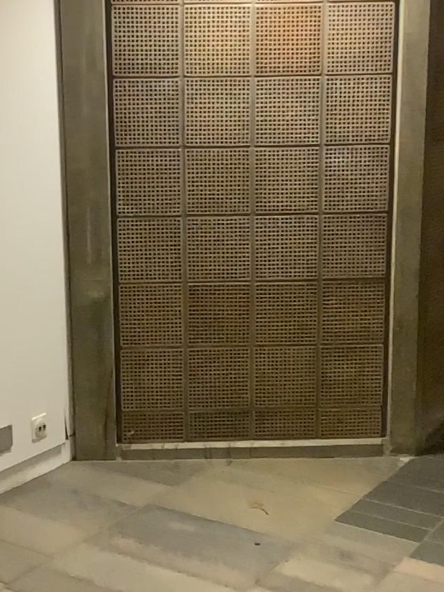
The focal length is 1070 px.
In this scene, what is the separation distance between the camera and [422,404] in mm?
4287

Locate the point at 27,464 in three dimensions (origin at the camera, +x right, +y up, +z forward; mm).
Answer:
(-699, -607, 3826)

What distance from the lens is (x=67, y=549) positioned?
3.33 meters

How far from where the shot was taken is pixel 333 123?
389 centimetres

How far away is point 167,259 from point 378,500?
115 centimetres

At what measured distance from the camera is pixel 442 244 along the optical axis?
427 centimetres

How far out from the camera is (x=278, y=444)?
13.6 feet

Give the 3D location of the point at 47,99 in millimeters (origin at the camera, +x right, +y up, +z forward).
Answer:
(-613, 693, 3723)

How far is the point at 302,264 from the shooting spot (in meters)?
3.99

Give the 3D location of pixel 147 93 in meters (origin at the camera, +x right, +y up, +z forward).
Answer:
(-0.27, 0.73, 3.84)

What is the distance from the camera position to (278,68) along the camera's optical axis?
3837 millimetres

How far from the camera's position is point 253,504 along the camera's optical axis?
368cm

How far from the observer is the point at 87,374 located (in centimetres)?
404
